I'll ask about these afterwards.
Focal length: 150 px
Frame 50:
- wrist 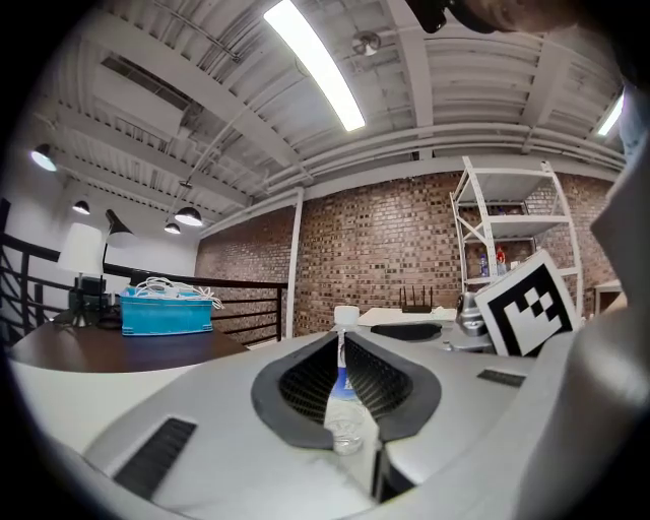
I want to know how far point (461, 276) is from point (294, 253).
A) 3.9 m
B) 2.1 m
B) 2.1 m
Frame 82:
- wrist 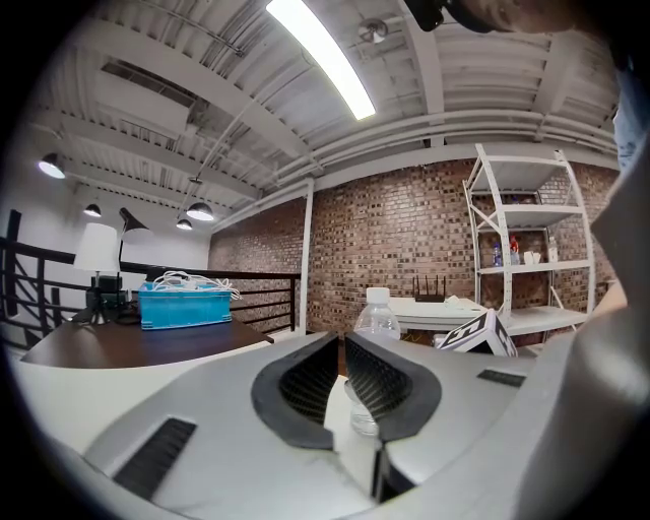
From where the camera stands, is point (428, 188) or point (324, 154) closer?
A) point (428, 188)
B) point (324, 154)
A) point (428, 188)
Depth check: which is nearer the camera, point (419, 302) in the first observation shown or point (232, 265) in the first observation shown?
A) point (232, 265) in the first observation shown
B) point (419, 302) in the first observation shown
B) point (419, 302) in the first observation shown
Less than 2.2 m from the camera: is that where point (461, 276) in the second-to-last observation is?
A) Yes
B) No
A) Yes
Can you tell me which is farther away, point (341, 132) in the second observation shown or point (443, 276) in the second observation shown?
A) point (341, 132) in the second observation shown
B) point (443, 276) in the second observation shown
A) point (341, 132) in the second observation shown
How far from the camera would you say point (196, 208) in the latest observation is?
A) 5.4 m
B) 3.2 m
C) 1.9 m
C) 1.9 m
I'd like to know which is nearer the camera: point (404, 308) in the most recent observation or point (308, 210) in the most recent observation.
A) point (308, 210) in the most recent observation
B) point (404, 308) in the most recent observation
B) point (404, 308) in the most recent observation
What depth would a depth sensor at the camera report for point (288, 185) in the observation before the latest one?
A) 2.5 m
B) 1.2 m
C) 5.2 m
A) 2.5 m
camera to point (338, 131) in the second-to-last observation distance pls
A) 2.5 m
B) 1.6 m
B) 1.6 m
